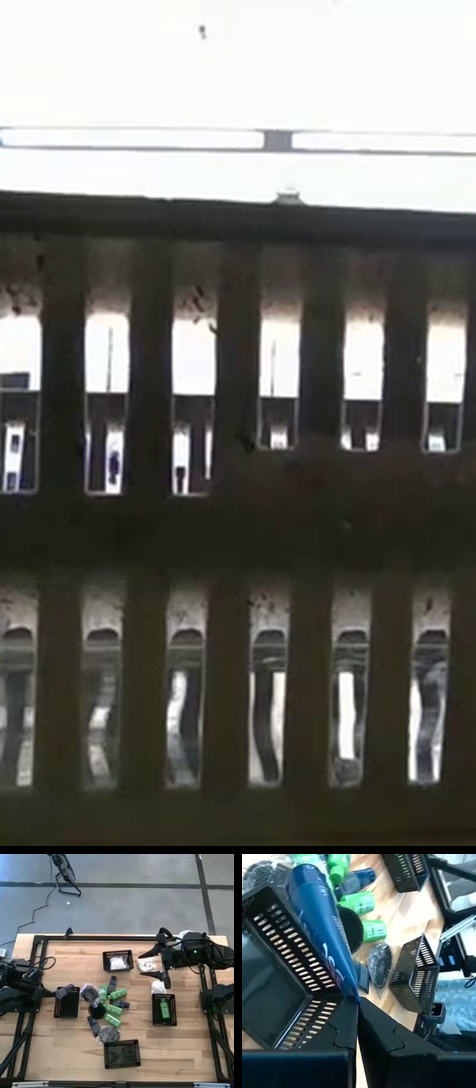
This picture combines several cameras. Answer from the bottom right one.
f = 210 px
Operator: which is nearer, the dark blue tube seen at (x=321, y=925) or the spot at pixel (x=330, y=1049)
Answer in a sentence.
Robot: Between the dark blue tube seen at (x=321, y=925) and the spot at pixel (x=330, y=1049), the lens is nearest to the spot at pixel (x=330, y=1049).
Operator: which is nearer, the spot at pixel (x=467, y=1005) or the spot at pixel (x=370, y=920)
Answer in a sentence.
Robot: Between the spot at pixel (x=467, y=1005) and the spot at pixel (x=370, y=920), the lens is nearest to the spot at pixel (x=370, y=920).
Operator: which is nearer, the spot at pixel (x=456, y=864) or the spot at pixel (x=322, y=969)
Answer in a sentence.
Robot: Between the spot at pixel (x=456, y=864) and the spot at pixel (x=322, y=969), the lens is nearest to the spot at pixel (x=322, y=969).
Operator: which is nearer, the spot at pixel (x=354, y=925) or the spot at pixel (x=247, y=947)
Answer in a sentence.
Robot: Between the spot at pixel (x=354, y=925) and the spot at pixel (x=247, y=947), the lens is nearest to the spot at pixel (x=247, y=947).
